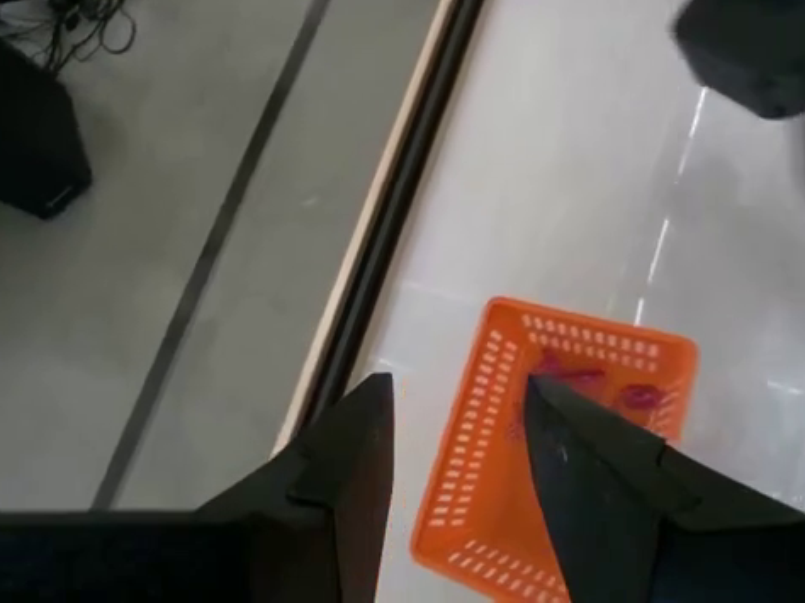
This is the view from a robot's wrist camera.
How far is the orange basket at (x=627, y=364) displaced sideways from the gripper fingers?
Right 11.6 centimeters
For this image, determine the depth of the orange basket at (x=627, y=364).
32.0 centimeters
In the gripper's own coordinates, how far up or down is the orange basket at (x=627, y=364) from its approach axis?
Down 8.8 centimeters
